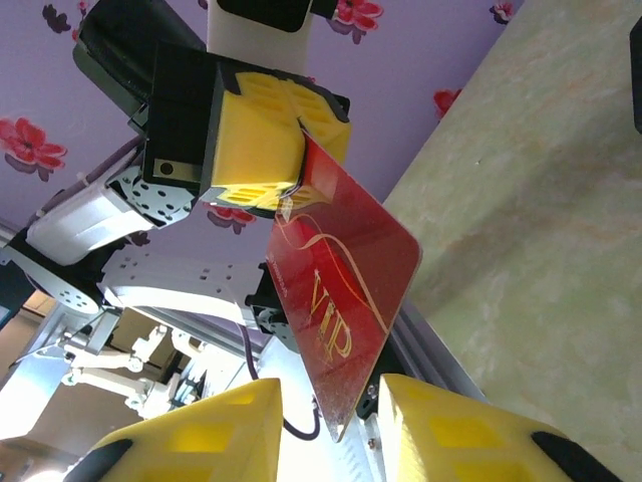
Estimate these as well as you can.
the spot at (43,30) depth (from camera): 23.8in
distance the spot at (518,422) to the spot at (526,317): 10.5in
farther of the spot at (518,422) and the spot at (195,110): the spot at (195,110)
